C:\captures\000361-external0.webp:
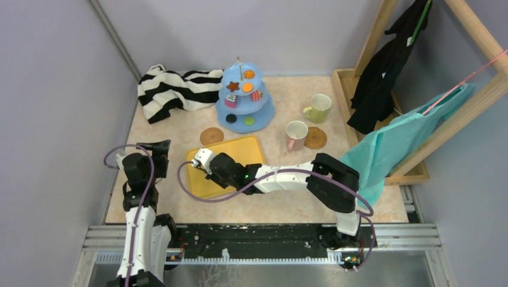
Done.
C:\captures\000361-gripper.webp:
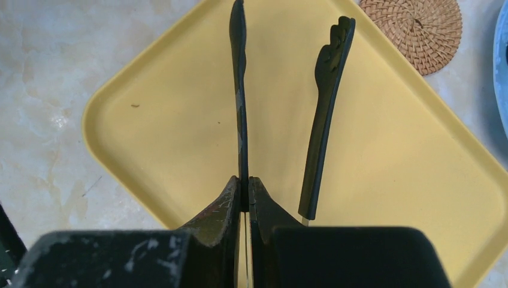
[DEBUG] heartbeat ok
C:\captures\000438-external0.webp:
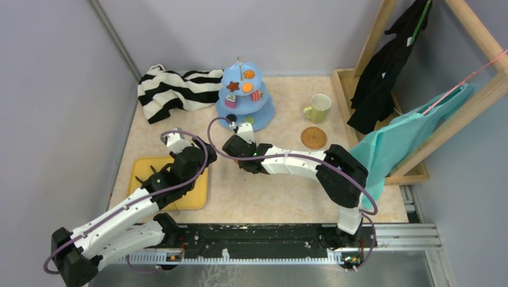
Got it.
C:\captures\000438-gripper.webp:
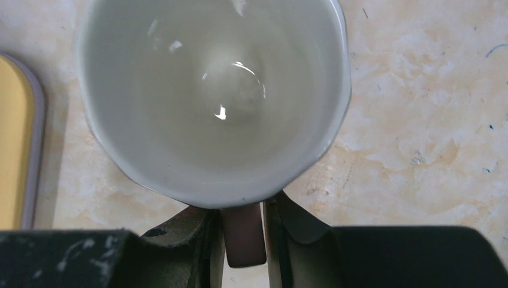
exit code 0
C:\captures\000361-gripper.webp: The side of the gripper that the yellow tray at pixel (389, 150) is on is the right.
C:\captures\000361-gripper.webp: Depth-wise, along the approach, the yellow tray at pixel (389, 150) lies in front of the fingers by 55 millimeters.
